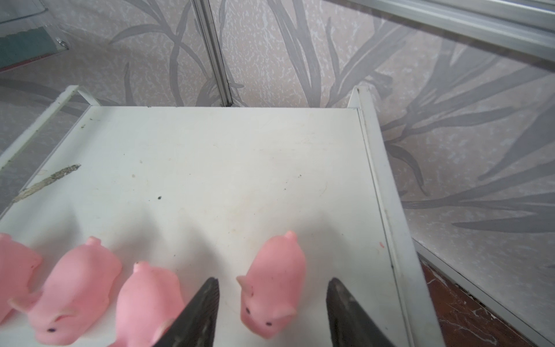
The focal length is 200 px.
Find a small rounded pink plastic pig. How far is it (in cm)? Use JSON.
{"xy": [70, 302], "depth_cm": 9.9}
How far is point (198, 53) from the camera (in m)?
0.602
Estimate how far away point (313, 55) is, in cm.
38.6
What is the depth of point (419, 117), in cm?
31.2
